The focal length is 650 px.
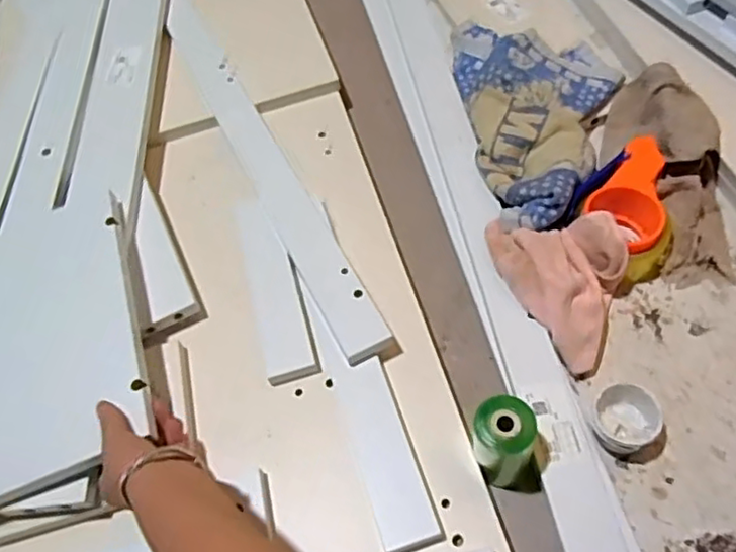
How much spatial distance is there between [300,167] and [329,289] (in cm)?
19.8

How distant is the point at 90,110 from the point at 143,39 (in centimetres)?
14.8

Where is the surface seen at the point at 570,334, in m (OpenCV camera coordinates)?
(0.195, 0.056, 0.626)

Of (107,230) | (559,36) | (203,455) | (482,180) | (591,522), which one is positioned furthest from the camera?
(559,36)

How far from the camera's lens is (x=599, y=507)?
543 mm

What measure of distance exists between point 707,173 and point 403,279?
13.94 inches

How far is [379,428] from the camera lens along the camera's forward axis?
59.7 centimetres

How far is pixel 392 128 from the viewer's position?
83.3 centimetres

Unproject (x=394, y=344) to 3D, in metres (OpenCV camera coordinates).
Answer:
(0.026, 0.067, 0.642)

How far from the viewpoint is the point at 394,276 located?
0.701 metres

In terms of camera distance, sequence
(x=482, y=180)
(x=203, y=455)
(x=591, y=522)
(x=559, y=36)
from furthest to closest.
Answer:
(x=559, y=36) → (x=482, y=180) → (x=203, y=455) → (x=591, y=522)

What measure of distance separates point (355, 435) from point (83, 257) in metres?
0.336

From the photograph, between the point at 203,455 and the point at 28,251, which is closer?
the point at 203,455

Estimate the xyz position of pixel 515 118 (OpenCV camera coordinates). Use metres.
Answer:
(0.169, -0.180, 0.747)

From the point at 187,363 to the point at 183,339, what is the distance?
2.9 centimetres

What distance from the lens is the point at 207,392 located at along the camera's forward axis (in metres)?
0.633

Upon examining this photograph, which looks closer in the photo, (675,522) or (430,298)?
(675,522)

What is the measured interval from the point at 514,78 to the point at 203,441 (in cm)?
53.8

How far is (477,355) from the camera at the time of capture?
26.51 inches

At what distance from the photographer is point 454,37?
0.893 m

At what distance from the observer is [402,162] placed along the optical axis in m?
0.805

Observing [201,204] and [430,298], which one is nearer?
[430,298]

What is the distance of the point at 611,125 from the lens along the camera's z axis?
2.609 ft
